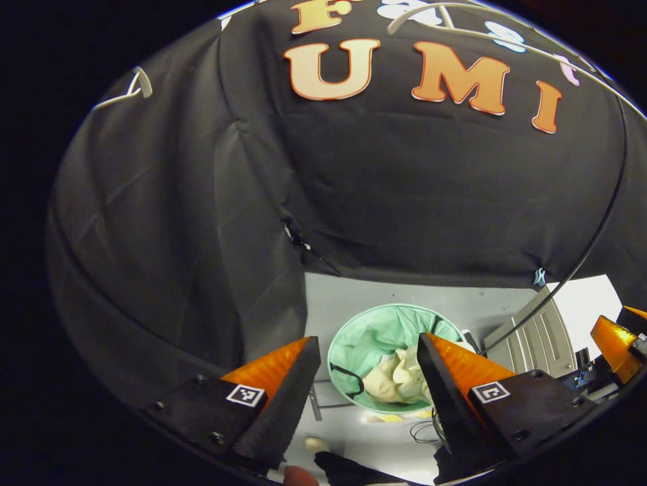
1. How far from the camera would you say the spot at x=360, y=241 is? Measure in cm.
The spot at x=360, y=241 sits about 100.2 cm away.
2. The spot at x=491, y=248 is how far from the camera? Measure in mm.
Roughly 807 mm.
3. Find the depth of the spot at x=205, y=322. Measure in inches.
About 22.8 in.
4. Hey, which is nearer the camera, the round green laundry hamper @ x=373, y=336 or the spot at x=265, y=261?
The round green laundry hamper @ x=373, y=336 is closer.
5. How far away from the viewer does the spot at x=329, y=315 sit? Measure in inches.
39.8 in.
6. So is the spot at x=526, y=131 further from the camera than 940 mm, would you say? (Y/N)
N.
